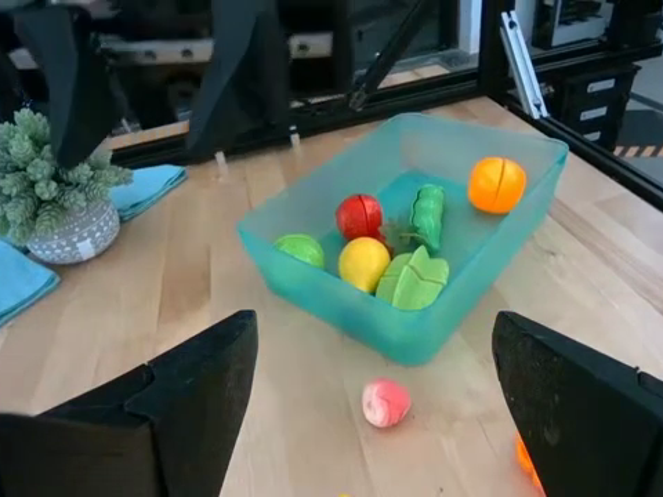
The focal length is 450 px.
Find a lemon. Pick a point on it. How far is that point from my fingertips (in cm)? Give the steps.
Where the fingertips would meet: pixel (378, 331), depth: about 11.0 cm
Lemon: pixel (365, 257), depth: about 36.2 cm
Forward = object depth - fingertip depth = 36.2 - 11.0 = 25.2 cm
Right of the fingertips: about 1.3 cm
Down from the fingertips: about -1.5 cm
Total distance = sqrt(forward^2 + right^2 + down^2) = sqrt(25.2^2 + 1.3^2 + (-1.5)^2) = 25.3 cm
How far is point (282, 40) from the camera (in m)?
0.223
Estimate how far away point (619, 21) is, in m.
0.675
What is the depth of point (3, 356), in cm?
37.9
